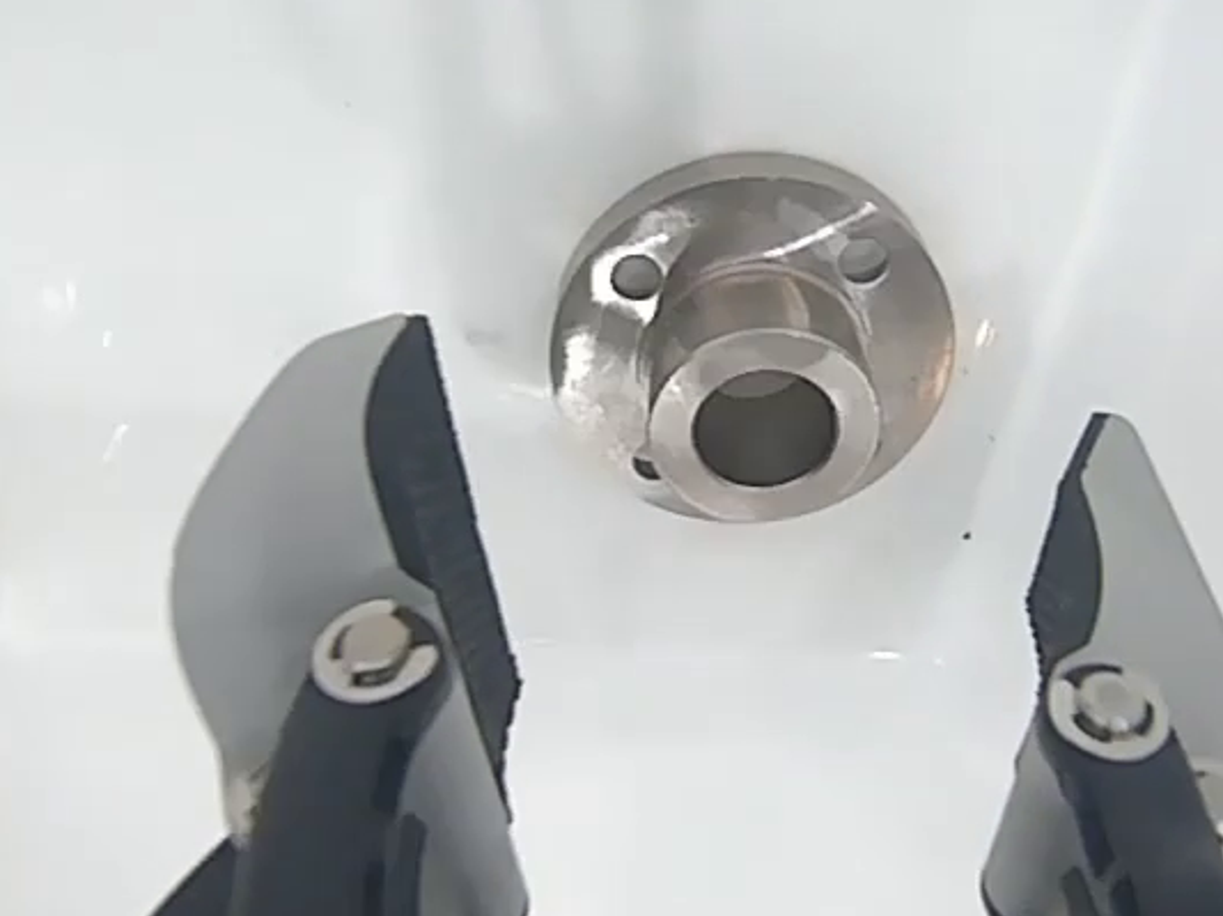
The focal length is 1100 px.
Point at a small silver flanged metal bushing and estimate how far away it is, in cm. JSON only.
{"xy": [756, 322], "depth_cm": 13.5}
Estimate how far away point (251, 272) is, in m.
0.147
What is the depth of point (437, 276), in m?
0.150
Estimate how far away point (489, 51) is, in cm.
13.3
